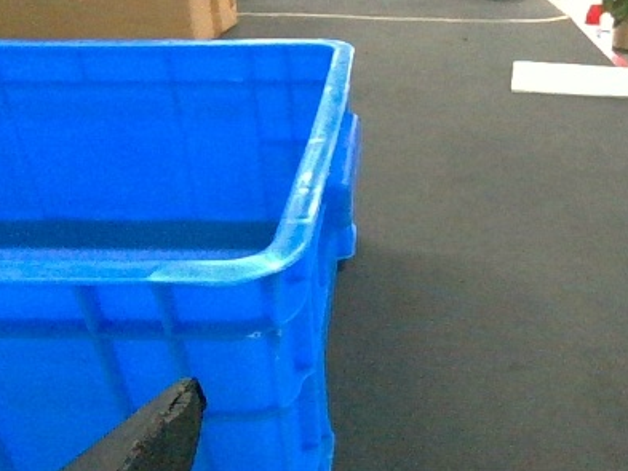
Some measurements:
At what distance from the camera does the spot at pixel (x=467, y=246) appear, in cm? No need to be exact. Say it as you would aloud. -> fifty-seven centimetres
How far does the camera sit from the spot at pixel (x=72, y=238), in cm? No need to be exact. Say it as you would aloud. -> fifty-eight centimetres
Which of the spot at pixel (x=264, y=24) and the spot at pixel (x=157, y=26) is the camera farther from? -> the spot at pixel (x=264, y=24)
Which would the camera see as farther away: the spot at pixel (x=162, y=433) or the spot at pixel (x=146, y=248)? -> the spot at pixel (x=146, y=248)
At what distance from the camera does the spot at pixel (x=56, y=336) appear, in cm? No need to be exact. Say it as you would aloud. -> twenty-six centimetres
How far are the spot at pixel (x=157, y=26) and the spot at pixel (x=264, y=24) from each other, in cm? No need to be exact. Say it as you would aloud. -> twenty-eight centimetres
